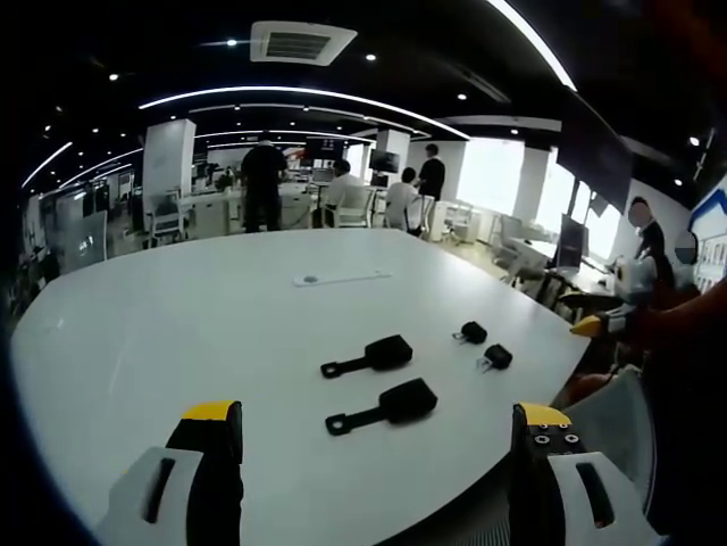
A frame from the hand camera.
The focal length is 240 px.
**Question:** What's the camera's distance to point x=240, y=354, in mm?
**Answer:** 365 mm

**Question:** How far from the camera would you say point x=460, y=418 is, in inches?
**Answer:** 12.3 in

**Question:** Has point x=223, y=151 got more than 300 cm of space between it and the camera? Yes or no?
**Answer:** yes

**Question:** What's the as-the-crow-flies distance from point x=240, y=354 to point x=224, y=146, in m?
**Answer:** 6.965 m

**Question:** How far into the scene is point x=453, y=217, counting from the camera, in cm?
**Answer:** 486.8 cm

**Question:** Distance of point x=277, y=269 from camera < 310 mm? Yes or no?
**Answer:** no

